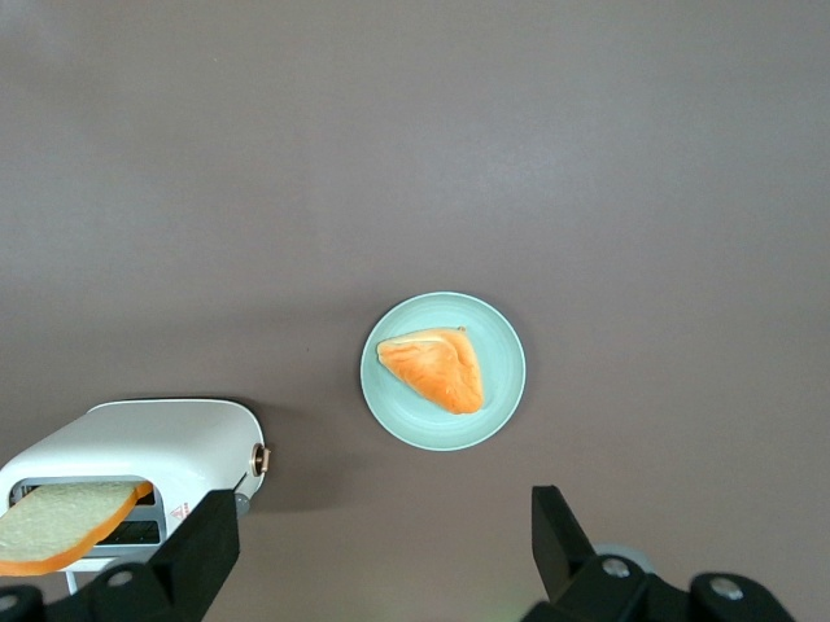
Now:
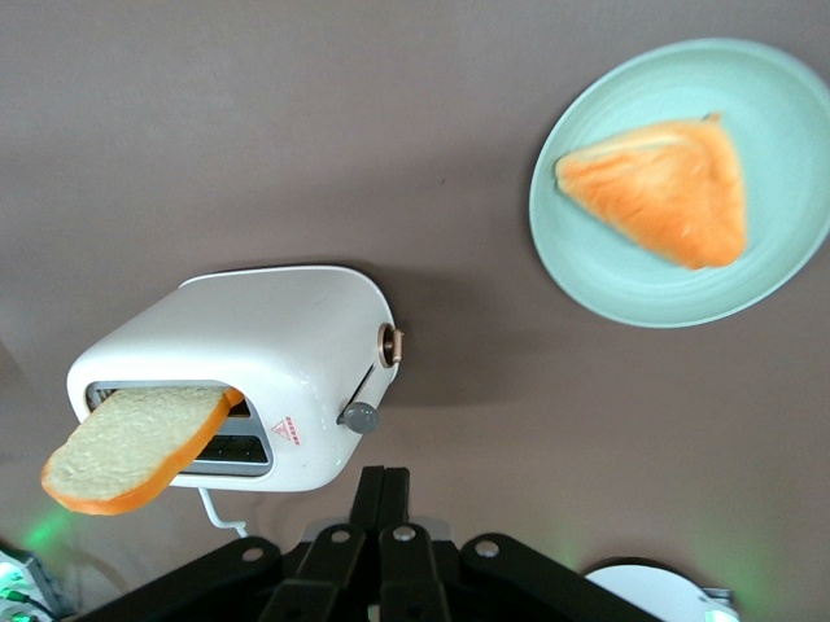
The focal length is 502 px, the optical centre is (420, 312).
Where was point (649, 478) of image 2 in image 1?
[441, 565]
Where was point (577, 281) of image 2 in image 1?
[389, 419]
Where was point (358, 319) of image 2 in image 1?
[240, 436]
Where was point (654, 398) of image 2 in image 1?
[441, 502]
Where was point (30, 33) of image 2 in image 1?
[18, 219]
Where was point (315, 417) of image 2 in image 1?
hidden
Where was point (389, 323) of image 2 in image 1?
[261, 443]
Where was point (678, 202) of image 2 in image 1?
[442, 375]
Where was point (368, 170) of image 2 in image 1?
[258, 337]
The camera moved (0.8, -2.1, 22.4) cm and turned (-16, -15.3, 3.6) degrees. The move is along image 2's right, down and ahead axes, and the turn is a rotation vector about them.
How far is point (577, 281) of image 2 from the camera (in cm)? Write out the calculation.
Same point in image 1: (389, 419)
Lens distortion: small
Corrected for the turn = (389, 419) rotated by (16, 15.3, -3.6) degrees = (527, 275)
Parallax in x = 527 − 577 = -50 px
Pixels from centre = 527 − 420 = 107 px
Depth = (focal length × move right − pixels from centre × move ahead) ÷ parallax = (502 × 0.8 − 107 × 22.4) ÷ (-50) = (401.6 − 2396.8) ÷ (-50) = -1995.2 ÷ (-50) = 39.9 cm
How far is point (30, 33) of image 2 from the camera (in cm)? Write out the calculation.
Same point in image 1: (18, 219)
Lens distortion: small
Corrected for the turn = (18, 219) rotated by (16, 15.3, -3.6) degrees = (173, 110)
Parallax in x = 173 − 30 = 143 px
Pixels from centre = 173 − 420 = -247 px
Depth = (focal length × move right − pixels from centre × move ahead) ÷ parallax = (502 × 0.8 − (-247) × 22.4) ÷ 143 = (401.6 − (-5532.8)) ÷ 143 = 5934.4 ÷ 143 = 41.5 cm
